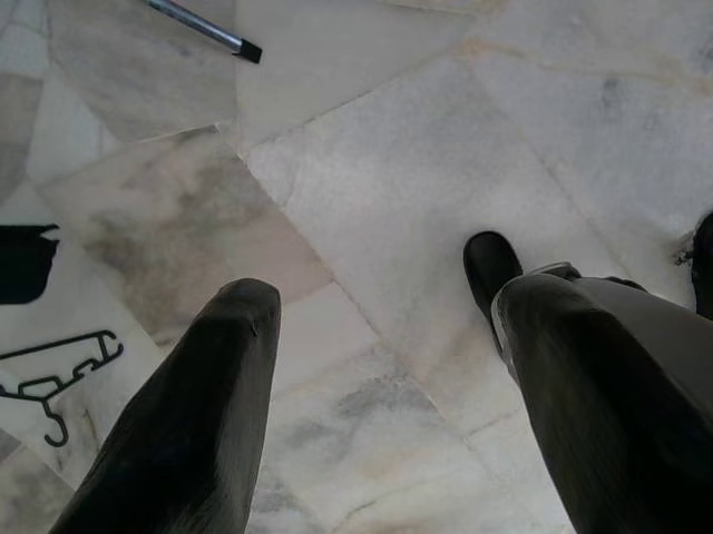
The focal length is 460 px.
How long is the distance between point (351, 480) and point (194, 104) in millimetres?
609

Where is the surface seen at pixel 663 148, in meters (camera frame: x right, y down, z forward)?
(0.383, -0.150, 0.572)

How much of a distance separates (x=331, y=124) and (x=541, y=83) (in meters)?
0.282

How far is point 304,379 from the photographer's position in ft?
2.229

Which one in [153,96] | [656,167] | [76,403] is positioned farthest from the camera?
[76,403]

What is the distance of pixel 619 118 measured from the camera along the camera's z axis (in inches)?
22.69

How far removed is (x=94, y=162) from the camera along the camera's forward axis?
694 mm

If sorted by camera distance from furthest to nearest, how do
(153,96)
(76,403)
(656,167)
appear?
1. (76,403)
2. (153,96)
3. (656,167)

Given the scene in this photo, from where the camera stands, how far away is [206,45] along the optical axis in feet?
2.092

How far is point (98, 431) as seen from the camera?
2.491 ft

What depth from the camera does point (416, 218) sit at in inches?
24.69

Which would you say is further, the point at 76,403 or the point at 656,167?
the point at 76,403

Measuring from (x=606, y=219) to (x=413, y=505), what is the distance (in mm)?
495

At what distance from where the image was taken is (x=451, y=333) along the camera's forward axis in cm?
63.7

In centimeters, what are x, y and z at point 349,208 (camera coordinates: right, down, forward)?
(-1.8, -8.1, 63.9)

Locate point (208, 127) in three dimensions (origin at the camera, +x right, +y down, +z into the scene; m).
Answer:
(-0.223, -0.202, 0.654)

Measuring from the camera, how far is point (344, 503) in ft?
2.282

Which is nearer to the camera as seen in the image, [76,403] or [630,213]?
[630,213]

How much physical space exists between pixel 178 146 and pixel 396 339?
428 mm

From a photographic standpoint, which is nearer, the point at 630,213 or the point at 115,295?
the point at 630,213

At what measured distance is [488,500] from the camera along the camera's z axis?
0.658 meters

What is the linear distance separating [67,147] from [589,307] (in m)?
0.822

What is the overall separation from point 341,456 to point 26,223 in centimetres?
62.7
